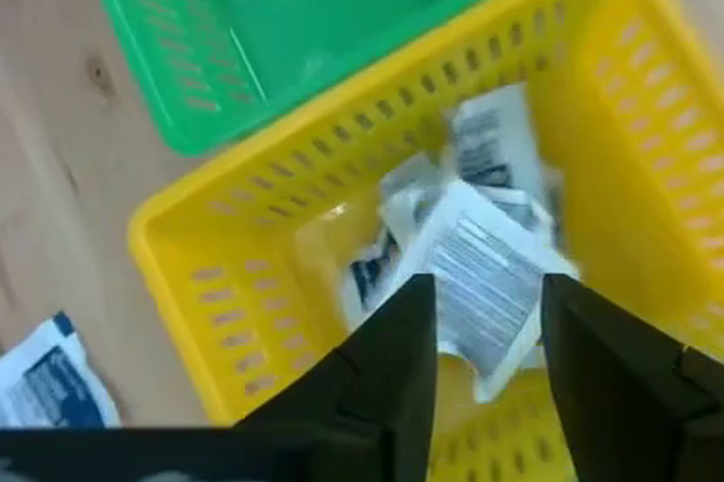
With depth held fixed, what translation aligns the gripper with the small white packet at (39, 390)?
Left: 166 millimetres and down: 88 millimetres.
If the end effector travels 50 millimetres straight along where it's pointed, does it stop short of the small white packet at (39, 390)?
Yes.
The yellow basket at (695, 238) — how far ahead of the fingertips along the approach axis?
Approximately 76 millimetres.
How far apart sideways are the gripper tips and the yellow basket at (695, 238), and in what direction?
Right: 68 millimetres.
